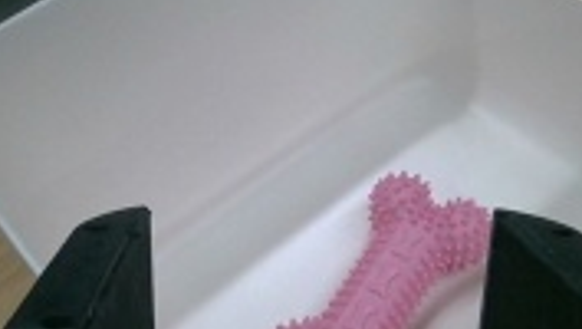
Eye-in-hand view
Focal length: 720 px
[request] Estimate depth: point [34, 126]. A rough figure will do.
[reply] 0.26 meters.
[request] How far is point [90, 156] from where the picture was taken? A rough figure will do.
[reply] 0.29 meters.
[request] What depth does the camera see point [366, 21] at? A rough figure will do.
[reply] 0.36 meters.
